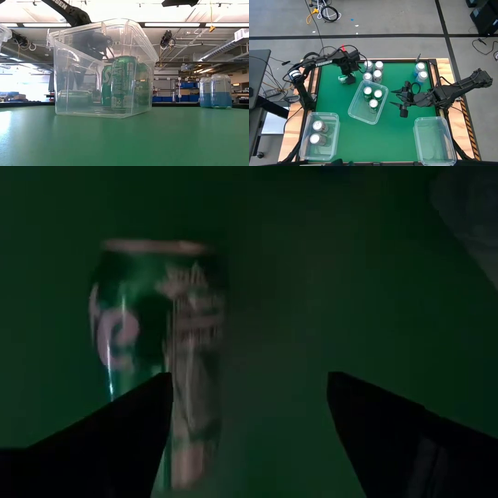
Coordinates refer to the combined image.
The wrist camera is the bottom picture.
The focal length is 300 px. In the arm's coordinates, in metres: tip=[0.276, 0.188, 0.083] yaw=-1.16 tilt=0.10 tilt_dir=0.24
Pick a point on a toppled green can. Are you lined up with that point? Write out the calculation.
Toppled green can: at (164, 350)
Spot straight below the gripper: (234, 332)
Error right in the picture ≈ -0.038 m
Error up in the picture ≈ -0.001 m
Picture right, in the arm's axes = (cos(yaw), sin(yaw)) = (cos(-1.16), sin(-1.16)) = (0.399, -0.917)
Picture up, in the arm's axes = (-sin(yaw), cos(yaw)) = (0.917, 0.399)
Move = error right · picture right + error up · picture up = -0.038 · (0.399, -0.917) + (-0.001) · (0.917, 0.399) = (-0.016, 0.034) m
Goal = tip + move = (0.276, 0.188) + (-0.016, 0.034) = (0.260, 0.222) m
Length of the move = √((-0.016)² + 0.034²) = 0.038 m
Lined up (within 0.02 m)? 0.038 ≥ 0.02, so no
